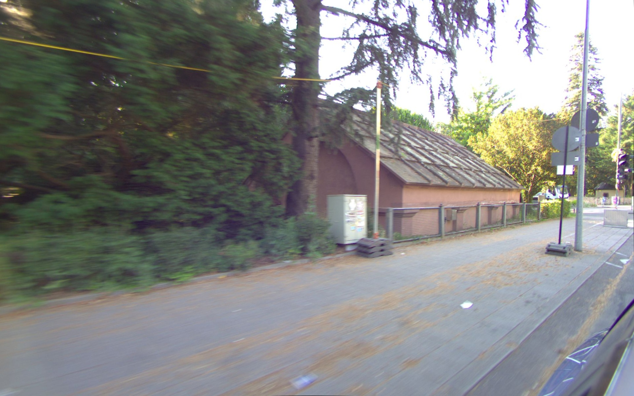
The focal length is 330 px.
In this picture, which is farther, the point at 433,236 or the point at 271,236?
the point at 433,236

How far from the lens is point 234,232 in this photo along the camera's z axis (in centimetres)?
667

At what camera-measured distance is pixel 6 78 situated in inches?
121

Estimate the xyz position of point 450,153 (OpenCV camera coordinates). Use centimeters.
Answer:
(683, -195, 1624)

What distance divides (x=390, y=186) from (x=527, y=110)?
14621 millimetres

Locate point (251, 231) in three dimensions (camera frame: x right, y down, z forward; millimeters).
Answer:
(-1196, 702, 6399)

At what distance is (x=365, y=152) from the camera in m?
10.9

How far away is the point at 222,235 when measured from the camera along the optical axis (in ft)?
21.7

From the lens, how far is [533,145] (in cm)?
1929

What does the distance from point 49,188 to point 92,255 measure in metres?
1.80

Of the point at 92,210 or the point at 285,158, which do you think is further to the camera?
the point at 285,158

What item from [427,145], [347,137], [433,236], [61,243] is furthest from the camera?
[427,145]

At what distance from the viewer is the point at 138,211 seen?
16.2 ft

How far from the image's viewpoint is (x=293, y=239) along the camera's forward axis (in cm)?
602

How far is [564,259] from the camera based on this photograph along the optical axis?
6.84 metres

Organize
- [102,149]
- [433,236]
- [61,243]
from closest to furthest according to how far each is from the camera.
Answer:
[61,243], [102,149], [433,236]

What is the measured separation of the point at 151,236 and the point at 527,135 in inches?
847

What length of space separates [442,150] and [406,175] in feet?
22.7

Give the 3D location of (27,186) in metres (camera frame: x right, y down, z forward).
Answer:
(-4.70, -0.12, 5.41)

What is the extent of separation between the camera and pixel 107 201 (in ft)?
15.8

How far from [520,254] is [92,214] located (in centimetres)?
827

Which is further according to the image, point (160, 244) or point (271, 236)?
point (271, 236)

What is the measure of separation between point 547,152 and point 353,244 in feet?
56.1
